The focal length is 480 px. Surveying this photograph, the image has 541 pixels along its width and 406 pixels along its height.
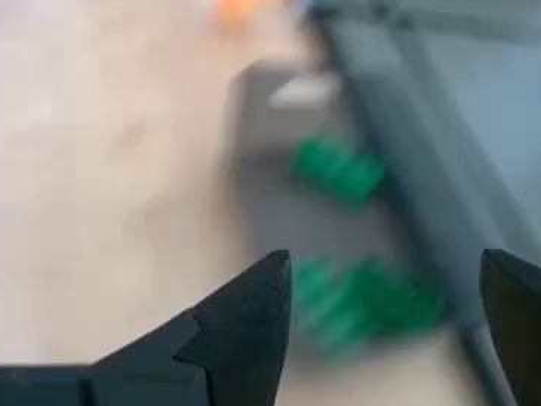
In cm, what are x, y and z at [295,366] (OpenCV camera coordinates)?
(1.6, 9.7, 28.9)

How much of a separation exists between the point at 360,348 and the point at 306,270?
60mm

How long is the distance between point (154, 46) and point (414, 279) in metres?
0.28

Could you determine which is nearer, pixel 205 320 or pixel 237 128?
pixel 205 320

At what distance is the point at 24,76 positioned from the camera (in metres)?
0.35

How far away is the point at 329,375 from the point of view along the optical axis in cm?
29.2

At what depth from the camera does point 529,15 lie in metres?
2.63

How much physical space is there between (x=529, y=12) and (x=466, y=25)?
0.67 metres

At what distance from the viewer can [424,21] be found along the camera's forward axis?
2227 mm

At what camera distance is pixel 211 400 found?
2.43 inches

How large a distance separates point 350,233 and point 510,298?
269 millimetres

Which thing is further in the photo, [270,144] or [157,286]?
[270,144]

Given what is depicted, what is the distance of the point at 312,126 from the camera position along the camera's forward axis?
383 millimetres

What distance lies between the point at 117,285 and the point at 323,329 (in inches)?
4.79

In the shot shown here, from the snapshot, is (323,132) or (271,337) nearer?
(271,337)

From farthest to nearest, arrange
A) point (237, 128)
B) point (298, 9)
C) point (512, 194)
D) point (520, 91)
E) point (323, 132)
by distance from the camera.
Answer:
point (520, 91)
point (512, 194)
point (298, 9)
point (323, 132)
point (237, 128)

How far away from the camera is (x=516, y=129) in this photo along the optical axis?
1.95 m

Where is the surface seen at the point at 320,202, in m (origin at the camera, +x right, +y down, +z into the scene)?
(0.039, -0.001, 0.360)

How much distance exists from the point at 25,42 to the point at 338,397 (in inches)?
12.99

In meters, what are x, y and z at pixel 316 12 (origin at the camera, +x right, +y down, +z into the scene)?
(0.046, -0.189, 0.469)

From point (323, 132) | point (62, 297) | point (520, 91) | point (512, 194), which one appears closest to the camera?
point (62, 297)

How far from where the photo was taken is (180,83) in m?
0.39

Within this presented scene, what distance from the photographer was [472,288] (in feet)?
0.97
